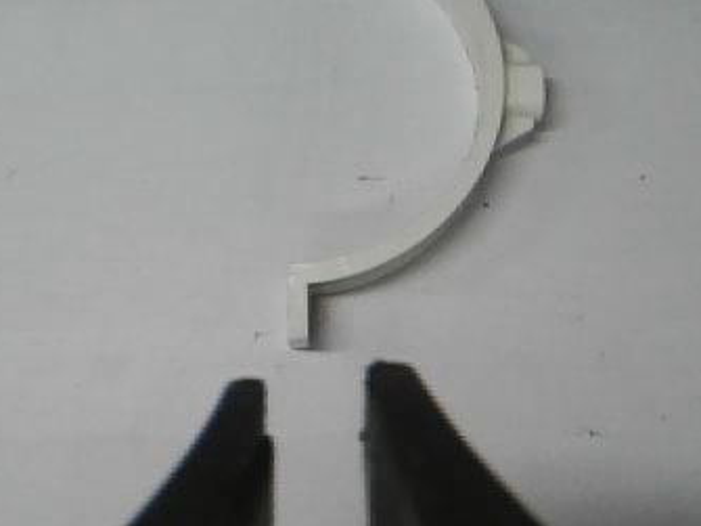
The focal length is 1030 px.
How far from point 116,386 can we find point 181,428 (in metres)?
0.022

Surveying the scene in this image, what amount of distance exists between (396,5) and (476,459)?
24.7 centimetres

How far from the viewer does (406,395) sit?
0.357 feet

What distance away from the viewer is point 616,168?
309 millimetres

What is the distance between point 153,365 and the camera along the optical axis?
29.8cm

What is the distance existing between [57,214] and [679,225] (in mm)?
184

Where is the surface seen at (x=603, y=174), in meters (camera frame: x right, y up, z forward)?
(0.075, 0.026, 0.309)

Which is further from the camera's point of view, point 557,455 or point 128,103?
point 128,103

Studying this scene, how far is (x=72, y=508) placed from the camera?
28.9cm

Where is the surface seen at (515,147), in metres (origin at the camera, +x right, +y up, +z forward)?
(0.050, 0.035, 0.311)

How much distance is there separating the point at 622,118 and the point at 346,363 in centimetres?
11.1

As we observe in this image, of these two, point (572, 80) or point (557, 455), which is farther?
point (572, 80)

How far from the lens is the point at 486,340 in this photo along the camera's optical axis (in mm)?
298

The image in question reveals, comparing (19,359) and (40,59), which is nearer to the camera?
(19,359)

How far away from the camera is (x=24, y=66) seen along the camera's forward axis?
0.318 m

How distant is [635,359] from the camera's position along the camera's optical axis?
296 mm

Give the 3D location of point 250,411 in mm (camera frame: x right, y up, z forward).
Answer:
(-10, -15, 105)

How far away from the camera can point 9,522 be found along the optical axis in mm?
289

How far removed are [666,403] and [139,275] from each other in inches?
6.05

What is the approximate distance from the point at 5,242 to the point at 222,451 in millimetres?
231

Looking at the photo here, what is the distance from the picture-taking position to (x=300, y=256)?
0.304 metres
